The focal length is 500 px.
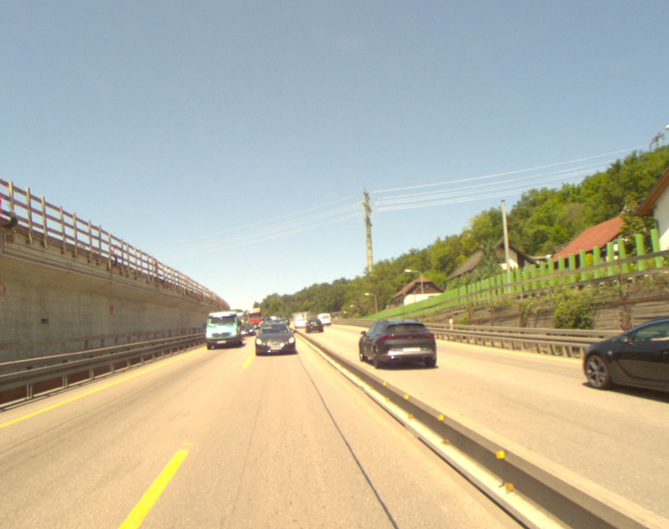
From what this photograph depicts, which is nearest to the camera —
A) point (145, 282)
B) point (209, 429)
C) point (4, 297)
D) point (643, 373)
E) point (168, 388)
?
point (209, 429)

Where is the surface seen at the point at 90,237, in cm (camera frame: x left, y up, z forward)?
(1077, 116, 2092)

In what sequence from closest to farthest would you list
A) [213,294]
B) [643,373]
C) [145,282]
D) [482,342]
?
[643,373], [482,342], [145,282], [213,294]

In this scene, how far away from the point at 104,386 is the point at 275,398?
6233mm

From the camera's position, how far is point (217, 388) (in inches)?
478

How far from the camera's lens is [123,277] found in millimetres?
25662

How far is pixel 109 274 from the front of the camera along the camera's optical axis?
23.4m

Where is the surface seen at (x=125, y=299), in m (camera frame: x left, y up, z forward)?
(12.80, -2.14, 28.74)

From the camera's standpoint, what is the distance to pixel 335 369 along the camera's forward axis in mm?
15498

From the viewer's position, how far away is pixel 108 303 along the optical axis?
25738 millimetres

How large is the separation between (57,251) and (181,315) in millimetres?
29271

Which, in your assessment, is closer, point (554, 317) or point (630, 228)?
point (554, 317)

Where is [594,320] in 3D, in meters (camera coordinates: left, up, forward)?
(-8.54, -2.02, 17.73)

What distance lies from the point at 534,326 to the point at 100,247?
19.2m

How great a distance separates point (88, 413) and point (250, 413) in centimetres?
330

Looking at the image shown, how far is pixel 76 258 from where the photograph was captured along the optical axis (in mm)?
19221

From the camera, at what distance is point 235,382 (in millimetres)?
13292

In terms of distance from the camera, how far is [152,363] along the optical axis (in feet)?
68.6

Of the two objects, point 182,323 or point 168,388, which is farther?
point 182,323

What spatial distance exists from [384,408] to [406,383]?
188 inches

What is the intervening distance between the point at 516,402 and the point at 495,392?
1.11 meters

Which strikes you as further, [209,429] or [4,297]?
[4,297]

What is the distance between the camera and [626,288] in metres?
16.6
